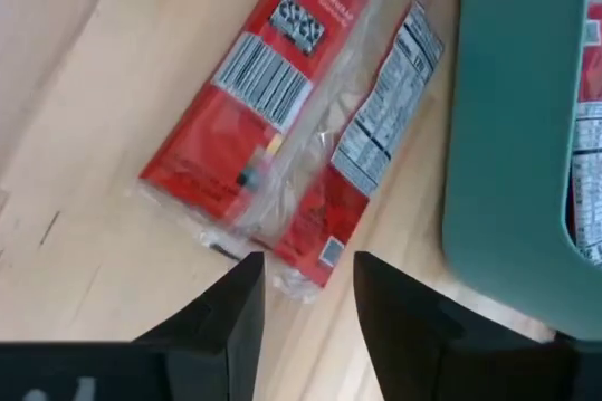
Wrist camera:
**Question:** Should a rope on the basket at x=505, y=156 be pulled leftwards to centre it in the frame?
**Answer:** yes

**Question:** Suppose the planner mirrors the frame horizontally. Which side, left or right, holds the basket at x=505, y=156?
**Answer:** left

